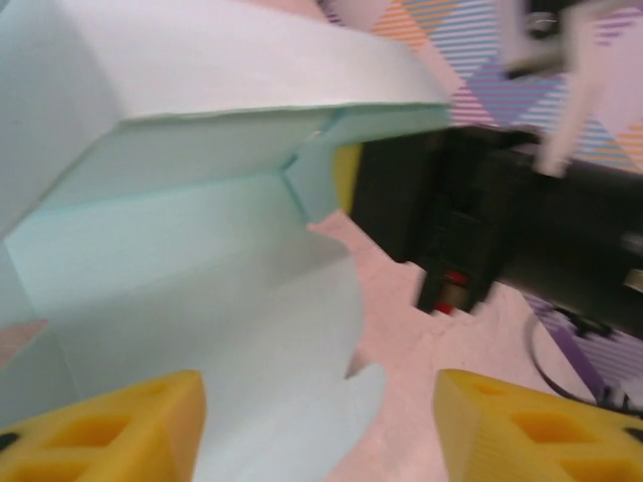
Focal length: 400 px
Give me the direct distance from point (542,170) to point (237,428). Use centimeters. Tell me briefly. About 19.7 centimeters, straight-line.
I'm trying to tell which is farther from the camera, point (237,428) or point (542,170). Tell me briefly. Farther: point (237,428)
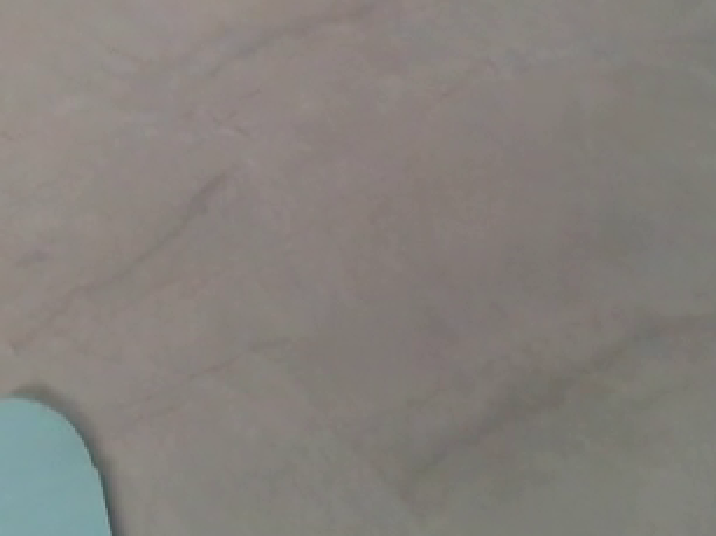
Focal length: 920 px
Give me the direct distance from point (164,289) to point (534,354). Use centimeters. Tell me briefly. About 12.0 centimeters, straight-line.
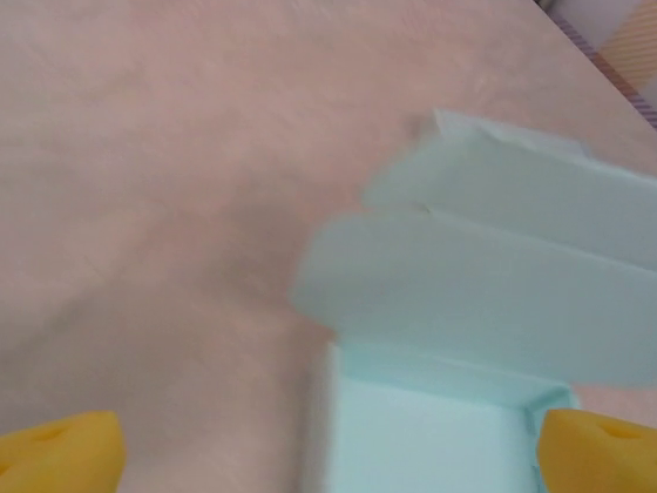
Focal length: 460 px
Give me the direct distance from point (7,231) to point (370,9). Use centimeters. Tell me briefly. About 42.9 centimeters, straight-line.
